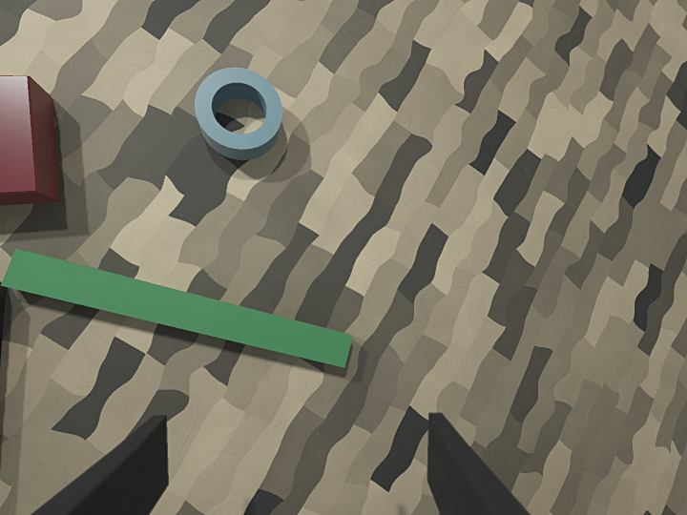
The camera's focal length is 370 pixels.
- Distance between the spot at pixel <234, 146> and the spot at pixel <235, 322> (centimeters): 10 cm
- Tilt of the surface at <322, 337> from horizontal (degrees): 0°
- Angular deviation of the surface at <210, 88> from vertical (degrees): 89°
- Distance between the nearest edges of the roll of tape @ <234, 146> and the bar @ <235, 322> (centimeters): 9 cm
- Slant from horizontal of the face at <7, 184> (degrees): 0°
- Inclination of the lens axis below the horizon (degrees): 76°
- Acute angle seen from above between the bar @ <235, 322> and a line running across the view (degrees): 15°
